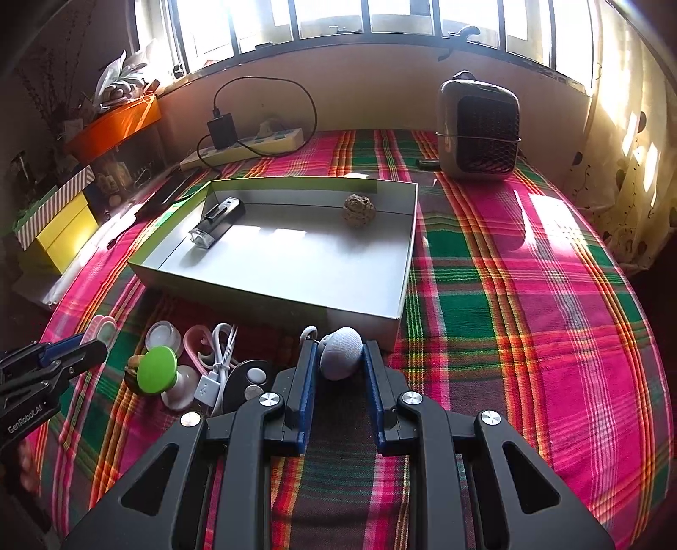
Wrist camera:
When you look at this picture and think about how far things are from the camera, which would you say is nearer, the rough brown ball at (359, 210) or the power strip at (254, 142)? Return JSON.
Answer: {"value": "rough brown ball"}
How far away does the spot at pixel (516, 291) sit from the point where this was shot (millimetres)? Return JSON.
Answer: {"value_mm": 168}
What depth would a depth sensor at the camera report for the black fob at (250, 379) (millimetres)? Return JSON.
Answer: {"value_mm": 126}
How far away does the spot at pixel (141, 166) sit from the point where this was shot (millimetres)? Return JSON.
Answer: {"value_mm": 448}
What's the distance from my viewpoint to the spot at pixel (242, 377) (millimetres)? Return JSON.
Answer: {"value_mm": 125}
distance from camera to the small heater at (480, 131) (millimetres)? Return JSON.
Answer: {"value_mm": 233}
